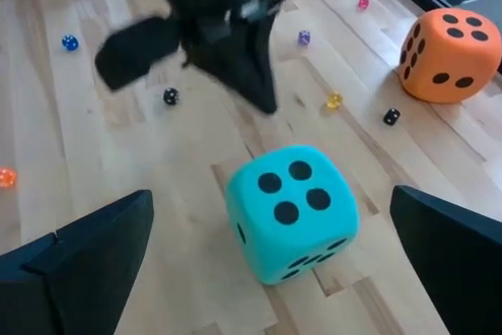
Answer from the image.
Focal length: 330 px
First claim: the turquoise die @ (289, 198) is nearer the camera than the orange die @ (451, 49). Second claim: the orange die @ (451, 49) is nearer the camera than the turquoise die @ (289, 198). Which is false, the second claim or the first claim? the second claim
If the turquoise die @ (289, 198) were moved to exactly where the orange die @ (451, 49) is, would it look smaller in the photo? yes
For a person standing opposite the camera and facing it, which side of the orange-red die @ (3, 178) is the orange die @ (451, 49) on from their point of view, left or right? left
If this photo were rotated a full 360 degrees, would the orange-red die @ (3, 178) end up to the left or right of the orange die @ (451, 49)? left
